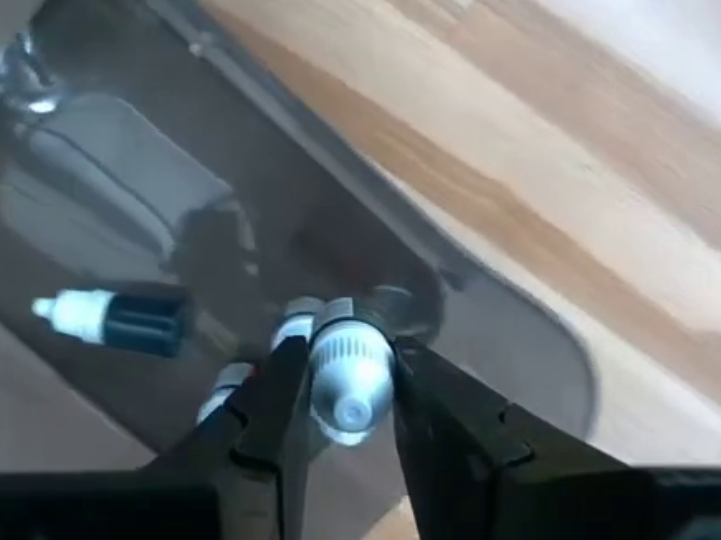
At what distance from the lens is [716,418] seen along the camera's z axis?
209 millimetres

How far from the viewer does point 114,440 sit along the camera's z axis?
193 millimetres

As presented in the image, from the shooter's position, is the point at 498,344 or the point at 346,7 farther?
the point at 498,344

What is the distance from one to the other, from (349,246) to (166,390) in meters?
0.09

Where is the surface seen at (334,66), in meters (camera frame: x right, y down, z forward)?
(-0.009, -0.067, 0.174)

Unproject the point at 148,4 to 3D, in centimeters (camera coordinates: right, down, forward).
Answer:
(-6.9, -8.6, 16.6)

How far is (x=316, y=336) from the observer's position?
100mm

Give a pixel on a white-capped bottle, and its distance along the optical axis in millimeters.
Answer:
[348, 374], 88 millimeters

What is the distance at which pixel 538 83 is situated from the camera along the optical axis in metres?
0.18

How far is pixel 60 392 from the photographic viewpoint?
7.39 inches

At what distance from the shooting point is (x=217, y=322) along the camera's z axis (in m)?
0.19

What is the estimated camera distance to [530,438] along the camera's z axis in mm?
67

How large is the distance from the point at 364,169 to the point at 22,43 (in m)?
0.12

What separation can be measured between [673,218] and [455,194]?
0.07m

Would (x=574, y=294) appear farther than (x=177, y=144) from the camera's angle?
Yes

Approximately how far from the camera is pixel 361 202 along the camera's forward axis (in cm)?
18.4

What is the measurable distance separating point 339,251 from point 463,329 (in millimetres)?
52
